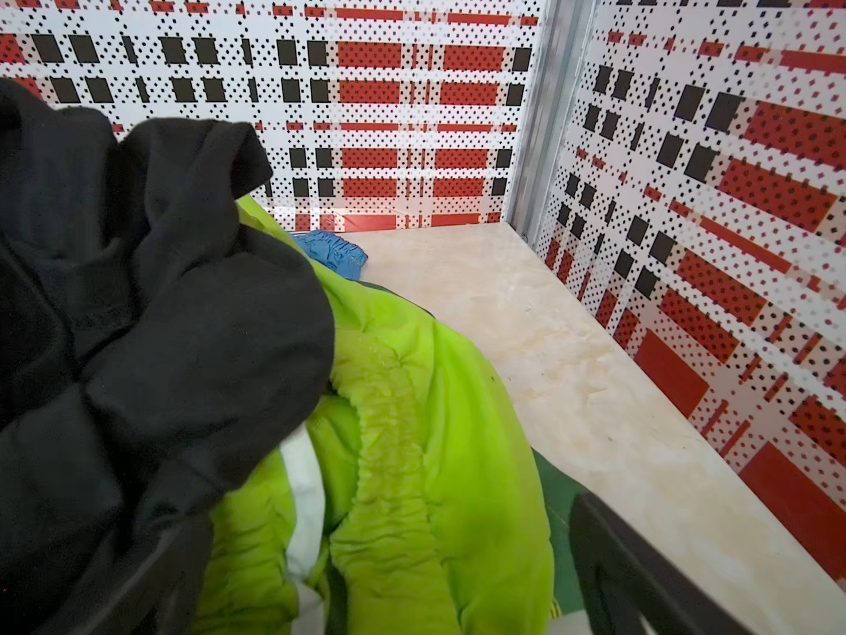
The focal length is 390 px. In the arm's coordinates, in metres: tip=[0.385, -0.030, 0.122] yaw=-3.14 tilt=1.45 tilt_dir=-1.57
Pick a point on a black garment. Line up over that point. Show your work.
Black garment: at (26, 305)
Spot straight below the gripper: below the picture
Offset right in the picture ≈ -0.100 m
Offset up in the picture ≈ 0.036 m
Picture right, in the arm's axes = (cos(yaw), sin(yaw)) = (cos(-3.14), sin(-3.14)) = (-1.000, -0.002)
Picture up, in the arm's axes = (-sin(yaw), cos(yaw)) = (0.002, -1.000)
Move = offset right × picture right + offset up × picture up = -0.100 × (-1.000, -0.002) + 0.036 × (0.002, -1.000) = (0.100, -0.036) m
Goal = tip + move = (0.385, -0.030) + (0.100, -0.036) = (0.485, -0.066) m
Length of the move = √(0.100² + (-0.036)²) = 0.106 m
Lined up to begin with (within 0.02 m)? 0.106 ≥ 0.02, so no
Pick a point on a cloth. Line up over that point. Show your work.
Cloth: at (339, 255)
Spot straight below the gripper: below the picture
Offset right in the picture ≈ -0.047 m
Offset up in the picture ≈ 0.288 m
Picture right, in the arm's axes = (cos(yaw), sin(yaw)) = (cos(-3.14), sin(-3.14)) = (-1.000, -0.002)
Picture up, in the arm's axes = (-sin(yaw), cos(yaw)) = (0.002, -1.000)
Move = offset right × picture right + offset up × picture up = -0.047 × (-1.000, -0.002) + 0.288 × (0.002, -1.000) = (0.048, -0.288) m
Goal = tip + move = (0.385, -0.030) + (0.048, -0.288) = (0.433, -0.318) m
Length of the move = √(0.048² + (-0.288)²) = 0.292 m
Lined up to begin with (within 0.02 m)? 0.292 ≥ 0.02, so no
